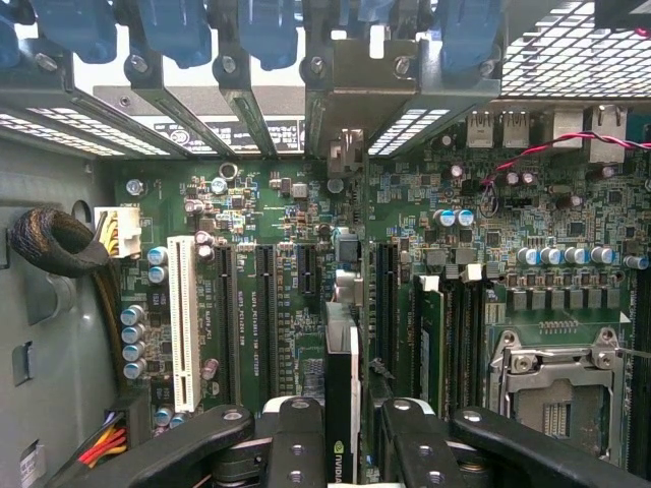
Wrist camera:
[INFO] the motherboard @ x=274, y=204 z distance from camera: 0.20 metres.
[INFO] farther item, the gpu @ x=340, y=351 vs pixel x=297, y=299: Pixel x=297, y=299.
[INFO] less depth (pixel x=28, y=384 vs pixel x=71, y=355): Pixel x=28, y=384.
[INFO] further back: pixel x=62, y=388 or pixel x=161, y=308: Pixel x=161, y=308.
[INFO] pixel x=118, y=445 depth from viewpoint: 0.18 metres.
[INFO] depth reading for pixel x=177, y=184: 0.20 metres.
